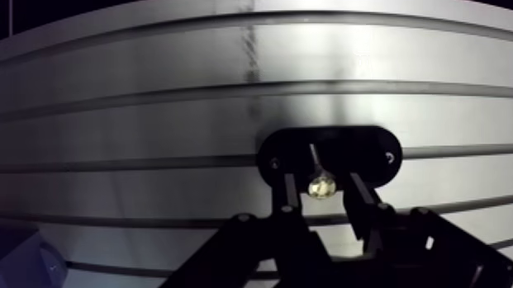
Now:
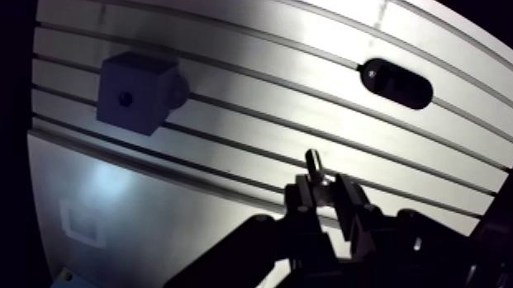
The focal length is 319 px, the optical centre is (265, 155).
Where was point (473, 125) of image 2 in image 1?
[490, 156]
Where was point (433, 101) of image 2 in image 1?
[408, 155]
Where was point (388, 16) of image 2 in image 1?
[268, 51]
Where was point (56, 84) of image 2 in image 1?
out of view
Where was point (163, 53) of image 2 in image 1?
[26, 218]
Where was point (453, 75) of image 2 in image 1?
[426, 96]
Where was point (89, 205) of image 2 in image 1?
out of view
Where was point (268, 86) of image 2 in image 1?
[142, 231]
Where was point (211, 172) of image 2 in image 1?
out of view
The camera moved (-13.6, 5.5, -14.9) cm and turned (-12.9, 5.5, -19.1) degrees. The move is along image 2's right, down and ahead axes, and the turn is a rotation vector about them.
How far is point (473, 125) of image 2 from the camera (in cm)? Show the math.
Match in image 1: (490, 156)
Lens distortion: too large to triangulate
Estimated depth ≈ 39.3 cm
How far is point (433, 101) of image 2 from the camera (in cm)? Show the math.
Match in image 1: (408, 155)
Lens distortion: too large to triangulate
Estimated depth ≈ 38.8 cm
